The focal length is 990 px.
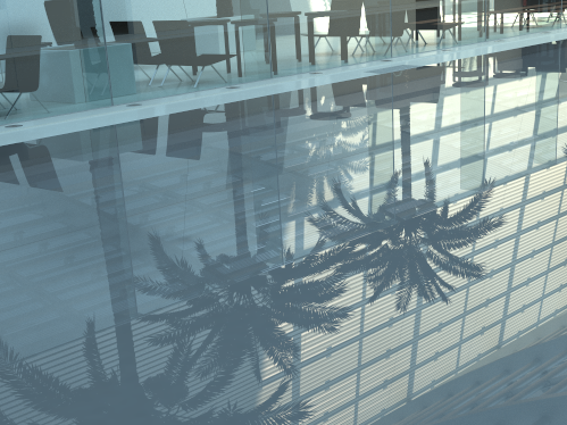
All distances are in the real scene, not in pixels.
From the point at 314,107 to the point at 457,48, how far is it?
6.67 metres

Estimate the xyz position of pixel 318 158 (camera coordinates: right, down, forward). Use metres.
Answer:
(0.29, -0.44, 8.37)

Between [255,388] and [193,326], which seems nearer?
[255,388]

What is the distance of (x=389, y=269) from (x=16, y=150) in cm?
558

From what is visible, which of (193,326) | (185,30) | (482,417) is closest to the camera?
(482,417)

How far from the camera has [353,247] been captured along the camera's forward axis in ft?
18.5

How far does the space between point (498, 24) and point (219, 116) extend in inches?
355

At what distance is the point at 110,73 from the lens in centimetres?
1221

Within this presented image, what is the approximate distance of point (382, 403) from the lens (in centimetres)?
355

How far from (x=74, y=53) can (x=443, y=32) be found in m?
7.64

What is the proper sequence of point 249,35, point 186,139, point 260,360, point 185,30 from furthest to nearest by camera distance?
1. point 249,35
2. point 185,30
3. point 186,139
4. point 260,360

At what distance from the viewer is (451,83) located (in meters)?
12.9

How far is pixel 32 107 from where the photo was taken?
11442 mm

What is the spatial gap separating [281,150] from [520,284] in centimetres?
431

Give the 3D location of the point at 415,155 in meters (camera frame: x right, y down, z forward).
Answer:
(1.09, -0.46, 8.27)

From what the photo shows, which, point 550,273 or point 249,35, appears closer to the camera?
point 550,273

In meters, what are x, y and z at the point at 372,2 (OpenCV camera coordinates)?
(1.37, -3.19, 15.78)

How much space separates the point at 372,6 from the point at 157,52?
4414mm

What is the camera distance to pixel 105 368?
4043mm

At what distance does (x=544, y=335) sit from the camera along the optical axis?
4118 millimetres

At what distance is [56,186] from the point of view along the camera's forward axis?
7846mm

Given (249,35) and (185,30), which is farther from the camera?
(249,35)

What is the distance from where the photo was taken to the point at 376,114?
420 inches
